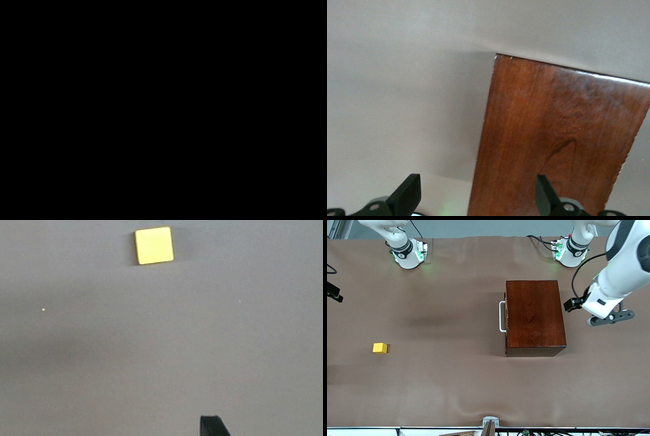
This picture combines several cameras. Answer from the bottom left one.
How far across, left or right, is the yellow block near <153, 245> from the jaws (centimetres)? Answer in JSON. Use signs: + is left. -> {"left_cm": -7.6}
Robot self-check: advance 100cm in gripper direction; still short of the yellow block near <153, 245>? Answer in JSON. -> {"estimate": false}
